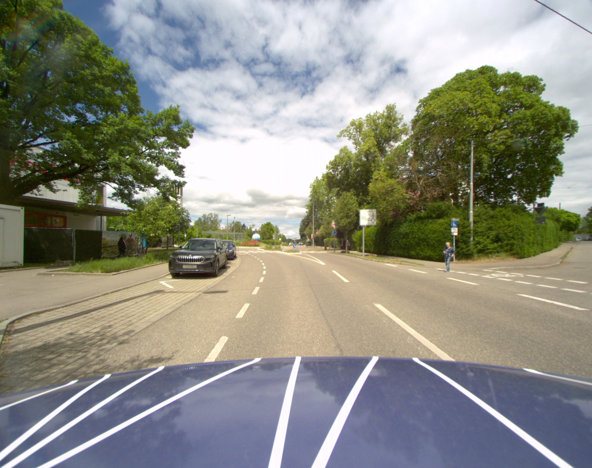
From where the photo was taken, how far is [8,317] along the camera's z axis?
4.70 m

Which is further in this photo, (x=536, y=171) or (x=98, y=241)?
(x=536, y=171)

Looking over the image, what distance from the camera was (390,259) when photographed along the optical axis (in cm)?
1897

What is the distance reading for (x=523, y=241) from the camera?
16147 mm

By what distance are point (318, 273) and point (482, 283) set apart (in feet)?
21.9

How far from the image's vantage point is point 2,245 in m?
10.2

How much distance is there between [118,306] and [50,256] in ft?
36.3

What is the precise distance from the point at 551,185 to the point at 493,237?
24.8 feet

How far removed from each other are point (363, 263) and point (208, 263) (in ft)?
36.4

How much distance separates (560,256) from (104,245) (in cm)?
3410

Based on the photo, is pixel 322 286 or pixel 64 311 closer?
pixel 64 311

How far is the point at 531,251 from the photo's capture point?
55.6 feet

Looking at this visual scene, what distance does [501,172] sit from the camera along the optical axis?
59.3 feet

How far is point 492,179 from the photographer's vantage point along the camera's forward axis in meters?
20.5

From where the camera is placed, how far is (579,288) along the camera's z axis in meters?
7.83

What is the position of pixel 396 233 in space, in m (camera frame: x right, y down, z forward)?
(9.87, 0.00, 22.26)

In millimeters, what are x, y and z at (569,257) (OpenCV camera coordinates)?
(21640, 1919, 17674)

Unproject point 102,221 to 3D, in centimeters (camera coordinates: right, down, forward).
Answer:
(-2566, -161, 3065)

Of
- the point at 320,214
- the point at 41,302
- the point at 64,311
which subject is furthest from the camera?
the point at 320,214

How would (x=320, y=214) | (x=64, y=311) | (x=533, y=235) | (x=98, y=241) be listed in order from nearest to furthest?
(x=64, y=311) → (x=98, y=241) → (x=533, y=235) → (x=320, y=214)

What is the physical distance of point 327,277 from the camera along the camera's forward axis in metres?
9.80

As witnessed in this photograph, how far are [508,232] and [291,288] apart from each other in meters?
16.9

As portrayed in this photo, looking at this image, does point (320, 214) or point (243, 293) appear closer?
point (243, 293)
